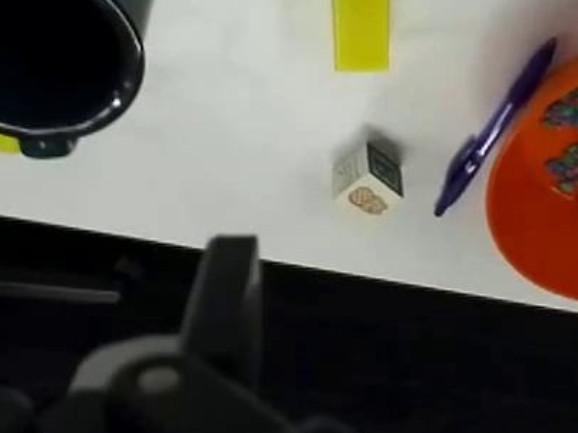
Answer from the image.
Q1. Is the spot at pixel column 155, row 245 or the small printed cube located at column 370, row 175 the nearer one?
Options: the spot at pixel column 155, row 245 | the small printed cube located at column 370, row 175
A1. the small printed cube located at column 370, row 175

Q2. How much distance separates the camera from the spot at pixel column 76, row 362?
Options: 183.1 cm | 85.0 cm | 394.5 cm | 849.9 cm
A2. 183.1 cm

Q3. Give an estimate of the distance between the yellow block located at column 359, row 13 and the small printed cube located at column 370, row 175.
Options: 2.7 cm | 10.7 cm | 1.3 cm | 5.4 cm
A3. 10.7 cm

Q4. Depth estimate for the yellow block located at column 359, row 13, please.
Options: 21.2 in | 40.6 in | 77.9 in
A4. 21.2 in

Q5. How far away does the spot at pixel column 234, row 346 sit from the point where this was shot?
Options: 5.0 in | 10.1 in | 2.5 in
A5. 5.0 in

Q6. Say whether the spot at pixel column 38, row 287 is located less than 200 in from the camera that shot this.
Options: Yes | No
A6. Yes

